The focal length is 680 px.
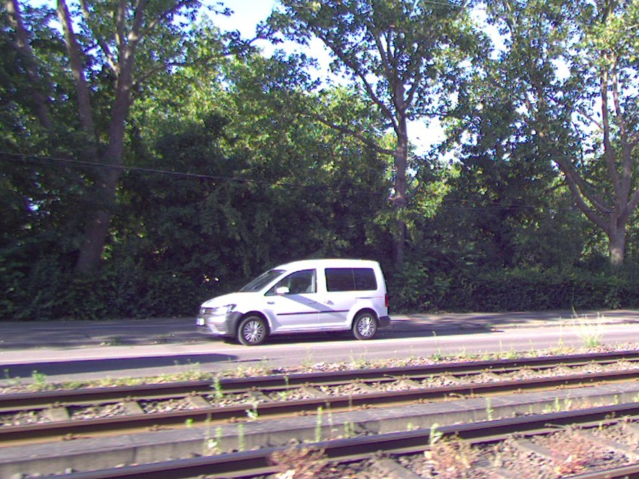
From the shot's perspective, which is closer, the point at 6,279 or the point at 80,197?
the point at 6,279

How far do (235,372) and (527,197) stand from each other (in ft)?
79.9

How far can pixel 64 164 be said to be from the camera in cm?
1798

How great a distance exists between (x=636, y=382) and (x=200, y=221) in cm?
1452

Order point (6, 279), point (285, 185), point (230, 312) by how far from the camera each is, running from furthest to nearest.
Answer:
point (285, 185) > point (230, 312) > point (6, 279)

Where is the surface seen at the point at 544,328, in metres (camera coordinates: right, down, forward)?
(5.78, 2.22, 16.90)

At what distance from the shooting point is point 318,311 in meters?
15.2

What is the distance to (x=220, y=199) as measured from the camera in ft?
67.8

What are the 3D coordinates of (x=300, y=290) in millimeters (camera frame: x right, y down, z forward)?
(-370, 1084, 15118)

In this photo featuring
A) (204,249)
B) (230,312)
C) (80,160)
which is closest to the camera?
(230,312)

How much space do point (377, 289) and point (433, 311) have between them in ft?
19.7

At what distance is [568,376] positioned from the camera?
804 cm

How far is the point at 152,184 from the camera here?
20378mm

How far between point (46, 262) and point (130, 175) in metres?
4.19

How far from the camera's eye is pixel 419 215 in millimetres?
22027

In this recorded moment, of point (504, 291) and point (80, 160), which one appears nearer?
point (80, 160)

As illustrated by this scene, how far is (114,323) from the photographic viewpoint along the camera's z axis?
17.1m

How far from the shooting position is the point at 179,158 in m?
21.6

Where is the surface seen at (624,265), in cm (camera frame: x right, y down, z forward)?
(1314, 108, 2794)

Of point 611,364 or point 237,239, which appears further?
point 237,239

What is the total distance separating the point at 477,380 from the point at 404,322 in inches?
434

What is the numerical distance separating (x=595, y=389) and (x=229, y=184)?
14.8 m

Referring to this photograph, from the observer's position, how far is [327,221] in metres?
22.4
